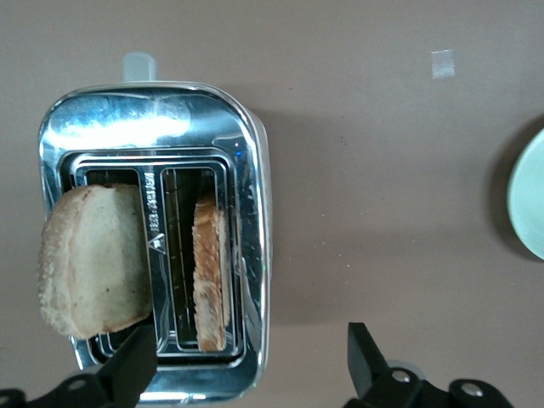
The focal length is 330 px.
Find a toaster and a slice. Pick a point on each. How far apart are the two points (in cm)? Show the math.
Toaster: pixel (165, 138), depth ≈ 21.1 cm
Slice: pixel (93, 275), depth ≈ 20.3 cm
Offset across the image ≈ 9.7 cm
Depth offset = 21.1 - 20.3 = 0.8 cm
Straight-line distance = √(offset across the image² + depth offset²) = √(9.7² + 0.8²) = 9.7 cm
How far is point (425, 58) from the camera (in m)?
0.373
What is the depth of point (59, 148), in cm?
21.5
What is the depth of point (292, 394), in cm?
47.0
